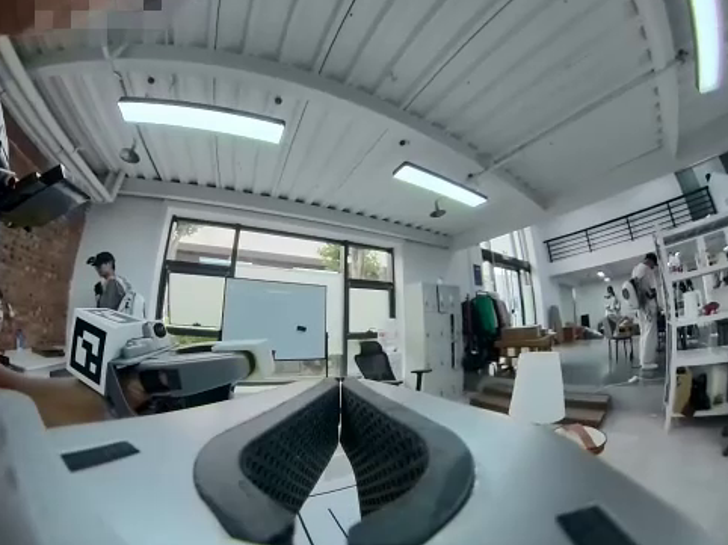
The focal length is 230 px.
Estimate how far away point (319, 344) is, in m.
2.63
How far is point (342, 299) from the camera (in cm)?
354.8
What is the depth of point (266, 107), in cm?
159.9
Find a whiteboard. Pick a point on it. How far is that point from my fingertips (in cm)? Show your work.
Where the fingertips would meet: at (321, 375), depth ≈ 10.7 cm
Whiteboard: at (284, 313), depth ≈ 253.7 cm
Ahead = object depth - fingertip depth = 253.7 - 10.7 = 243.0 cm
Right of the fingertips ≈ -57.3 cm
Down from the fingertips ≈ 45.8 cm
Distance = √(ahead² + right² + down²) = √(243.0² + (-57.3)² + 45.8²) = 253.8 cm
